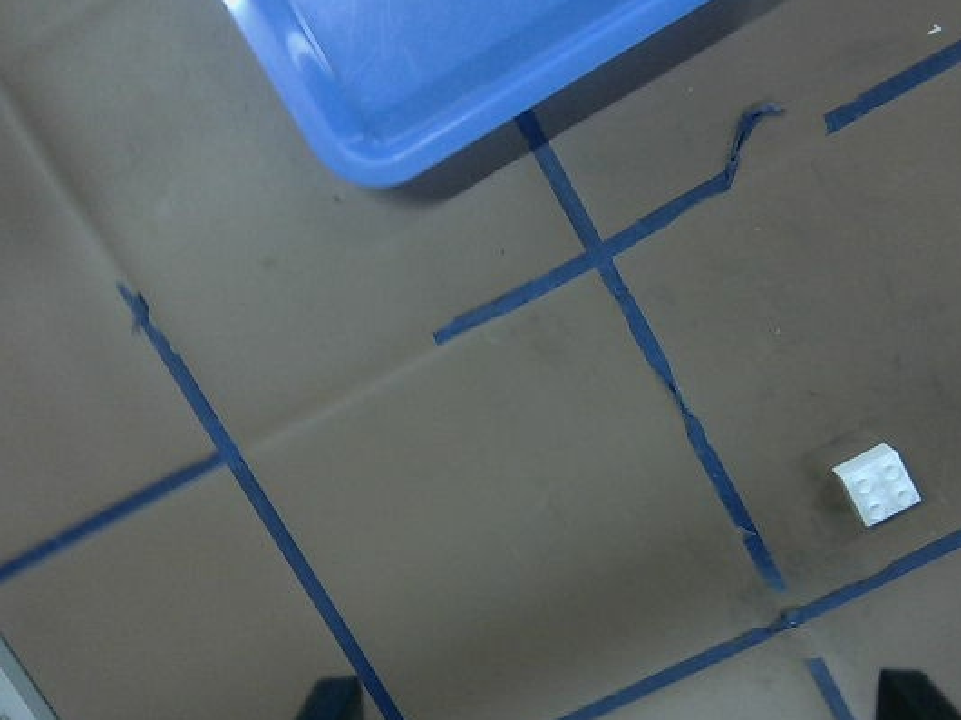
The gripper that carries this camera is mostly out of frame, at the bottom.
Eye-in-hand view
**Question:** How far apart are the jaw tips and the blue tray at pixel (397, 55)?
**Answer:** 15 in

